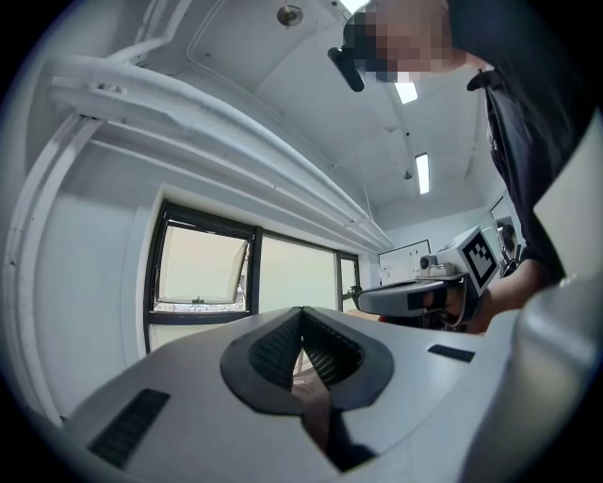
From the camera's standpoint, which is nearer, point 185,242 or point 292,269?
point 185,242

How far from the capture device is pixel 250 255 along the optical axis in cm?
141.3

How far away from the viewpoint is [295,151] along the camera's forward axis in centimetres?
87.7

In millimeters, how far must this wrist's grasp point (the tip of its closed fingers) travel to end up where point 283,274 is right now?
1695

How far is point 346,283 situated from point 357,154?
254.4cm

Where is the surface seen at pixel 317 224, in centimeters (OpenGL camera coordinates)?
(21.2, 20.7, -188.1)

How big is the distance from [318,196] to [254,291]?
3.724ft

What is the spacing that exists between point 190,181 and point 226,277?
1.02m

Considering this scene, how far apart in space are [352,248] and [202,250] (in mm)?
2411

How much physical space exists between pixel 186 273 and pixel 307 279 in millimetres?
1534

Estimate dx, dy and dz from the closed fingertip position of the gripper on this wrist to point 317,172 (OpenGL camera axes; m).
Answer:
(0.116, 0.586, -0.932)

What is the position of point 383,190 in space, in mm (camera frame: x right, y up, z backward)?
(2134, 1300, -3259)

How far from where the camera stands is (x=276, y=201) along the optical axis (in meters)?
1.43

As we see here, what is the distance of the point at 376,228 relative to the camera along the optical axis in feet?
7.46

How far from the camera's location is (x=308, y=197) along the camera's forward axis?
4.381ft

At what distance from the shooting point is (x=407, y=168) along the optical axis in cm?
228.9

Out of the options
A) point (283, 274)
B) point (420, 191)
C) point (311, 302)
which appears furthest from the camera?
point (420, 191)

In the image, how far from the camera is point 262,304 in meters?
1.45

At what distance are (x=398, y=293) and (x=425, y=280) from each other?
63 mm

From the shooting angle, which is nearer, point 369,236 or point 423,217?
point 369,236

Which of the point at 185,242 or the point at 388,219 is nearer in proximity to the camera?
the point at 185,242

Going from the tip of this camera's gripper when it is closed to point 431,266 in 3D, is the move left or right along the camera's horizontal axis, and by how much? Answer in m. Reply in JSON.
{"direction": "right", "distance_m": 0.175}

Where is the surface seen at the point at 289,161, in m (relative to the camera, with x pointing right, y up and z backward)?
(-0.077, 0.534, -0.891)

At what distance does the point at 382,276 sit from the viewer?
276.3cm

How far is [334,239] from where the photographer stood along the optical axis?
2.18 metres

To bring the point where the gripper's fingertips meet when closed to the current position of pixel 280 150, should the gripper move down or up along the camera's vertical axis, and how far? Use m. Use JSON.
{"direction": "up", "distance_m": 0.622}

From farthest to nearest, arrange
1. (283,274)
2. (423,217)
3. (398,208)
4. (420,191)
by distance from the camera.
(398,208)
(423,217)
(420,191)
(283,274)
